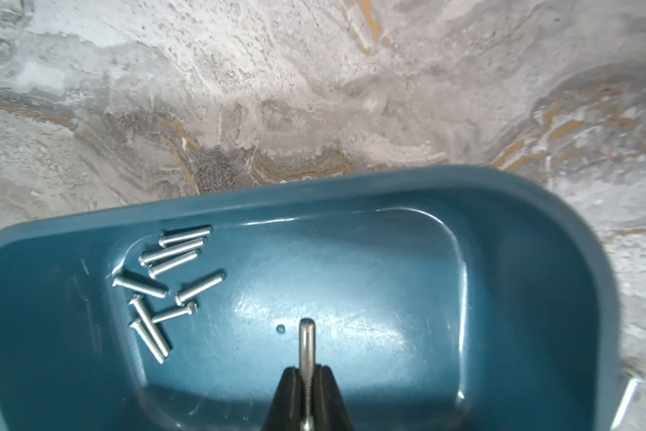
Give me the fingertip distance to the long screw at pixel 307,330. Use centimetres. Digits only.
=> 1.9
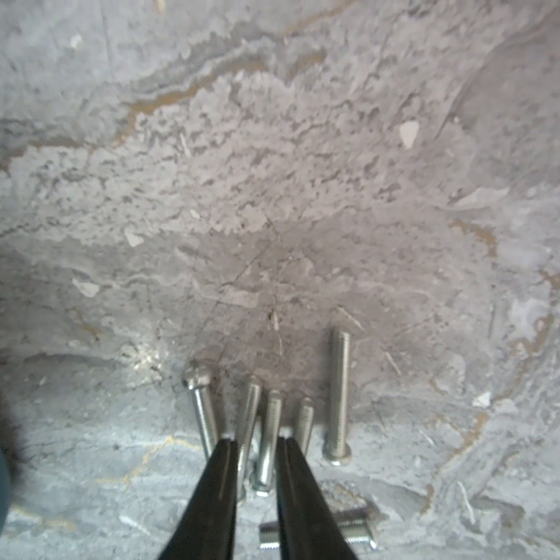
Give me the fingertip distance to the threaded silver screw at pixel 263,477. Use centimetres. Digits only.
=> 1.9
